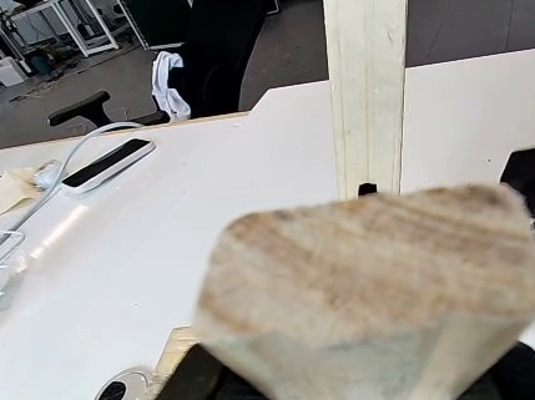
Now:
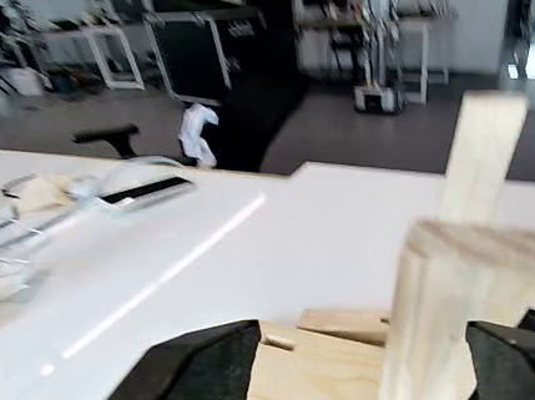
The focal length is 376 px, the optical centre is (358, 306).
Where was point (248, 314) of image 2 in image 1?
hidden
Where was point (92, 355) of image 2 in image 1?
[69, 354]
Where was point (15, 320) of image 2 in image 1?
out of view
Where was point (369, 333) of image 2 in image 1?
hidden
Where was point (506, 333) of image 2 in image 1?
on the gripper
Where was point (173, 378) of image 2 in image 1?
on the gripper
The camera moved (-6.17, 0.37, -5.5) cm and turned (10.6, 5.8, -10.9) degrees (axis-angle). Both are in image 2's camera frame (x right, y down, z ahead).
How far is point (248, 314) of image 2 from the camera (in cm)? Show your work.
Same point in image 1: hidden, so can't triangulate
Depth by eye ≈ 44.3 cm
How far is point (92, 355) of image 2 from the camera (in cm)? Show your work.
Same point in image 1: (69, 354)
Lens distortion: small
With the camera's turn undone = (69, 354) rotated by (-10.6, -5.8, 10.9) degrees = (-18, 367)
Shift in x = -18 − 92 = -110 px
Pixels from centre = -18 − 358 = -376 px
Depth = (focal length × move right − pixels from centre × move ahead) / shift = (376 × (-6.17) − (-376) × (-5.5)) / (-110) = (-2319.92 − 2068) / (-110) = -4387.92 / (-110) = 39.9 cm
